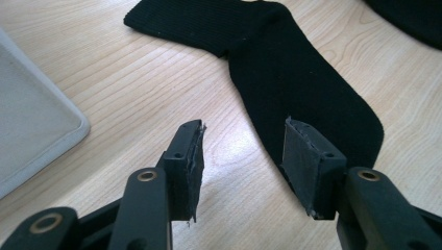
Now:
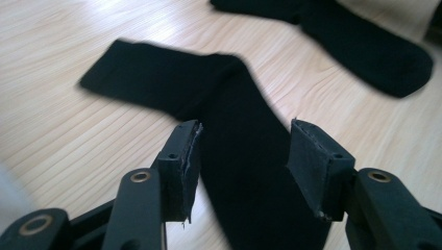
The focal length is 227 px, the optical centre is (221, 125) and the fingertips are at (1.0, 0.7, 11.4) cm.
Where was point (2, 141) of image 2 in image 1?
[55, 66]
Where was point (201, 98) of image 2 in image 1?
[244, 39]
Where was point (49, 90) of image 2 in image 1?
[95, 26]
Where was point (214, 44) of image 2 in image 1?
out of view
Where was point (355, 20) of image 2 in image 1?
out of view
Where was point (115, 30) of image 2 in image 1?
out of view
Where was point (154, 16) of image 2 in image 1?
out of view
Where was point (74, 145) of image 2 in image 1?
[122, 73]
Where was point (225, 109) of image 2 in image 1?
[268, 50]
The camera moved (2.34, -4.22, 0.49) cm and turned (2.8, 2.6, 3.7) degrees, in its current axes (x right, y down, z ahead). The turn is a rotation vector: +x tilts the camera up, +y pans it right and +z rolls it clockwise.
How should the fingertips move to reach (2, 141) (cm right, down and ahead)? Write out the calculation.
In image 1: (55, 66)
Lens distortion: small
Without the rotation = (55, 66) rotated by (-2.8, -2.6, -3.7) degrees = (37, 87)
Shift in y = 87 - 141 = -54 px
Pixels from centre = 87 - 125 = -38 px
Depth = (focal length × move down - pixels from centre × move ahead) / shift = (227 × (-4.22) - (-38) × 0.49) / (-54) = (-957.94 - (-18.62)) / (-54) = -939.32 / (-54) = 17.4 cm
Right of the camera = (x - centre x) × depth / focal length = (2 - 221) × 17.4 / 227 = -16.8 cm
Down from the camera = (y - centre y) × depth / focal length = (141 - 125) × 17.4 / 227 = 1.2 cm
Offset = (right, down, depth) - fingertips = (-16.8, 1.2, 17.4) - (1.0, 0.7, 11.4) = (-17.8, 0.5, 6.0) cm
If I closed now, would that point be between the fingertips? no
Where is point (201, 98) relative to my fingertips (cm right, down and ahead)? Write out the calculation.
In image 1: (244, 39)
Lens distortion: small
Without the rotation = (244, 39) rotated by (-2.8, -2.6, -3.7) degrees = (228, 51)
Shift in y = 51 - 98 = -47 px
Pixels from centre = 51 - 125 = -74 px
Depth = (focal length × move down - pixels from centre × move ahead) / shift = (227 × (-4.22) - (-74) × 0.49) / (-47) = (-957.94 - (-36.26)) / (-47) = -921.68 / (-47) = 19.6 cm
Right of the camera = (x - centre x) × depth / focal length = (201 - 221) × 19.6 / 227 = -1.7 cm
Down from the camera = (y - centre y) × depth / focal length = (98 - 125) × 19.6 / 227 = -2.3 cm
Offset = (right, down, depth) - fingertips = (-1.7, -2.3, 19.6) - (1.0, 0.7, 11.4) = (-2.7, -3.0, 8.2) cm
If I closed now, would that point be between the fingertips? no
